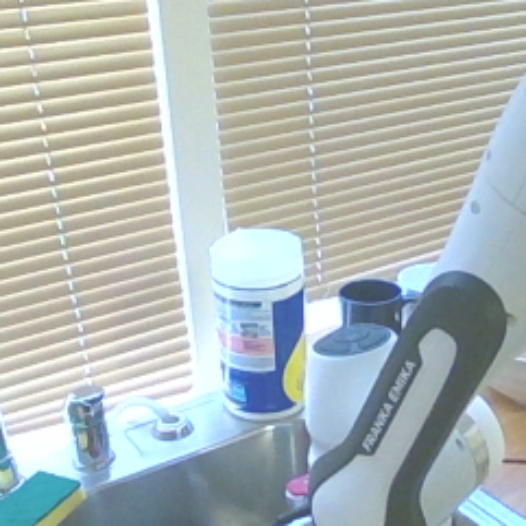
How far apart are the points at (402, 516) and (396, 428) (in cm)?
6.7
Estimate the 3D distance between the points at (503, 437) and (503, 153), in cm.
26.8
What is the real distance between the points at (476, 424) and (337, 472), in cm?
12.9
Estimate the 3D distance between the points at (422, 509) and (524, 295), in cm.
18.0
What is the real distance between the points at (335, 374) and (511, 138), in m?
0.268
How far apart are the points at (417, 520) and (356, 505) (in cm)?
4.4
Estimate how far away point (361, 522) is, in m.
0.621
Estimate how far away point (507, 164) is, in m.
0.526
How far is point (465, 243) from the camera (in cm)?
55.5
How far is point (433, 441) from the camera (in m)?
0.577
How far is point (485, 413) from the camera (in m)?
0.696
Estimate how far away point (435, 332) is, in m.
0.557
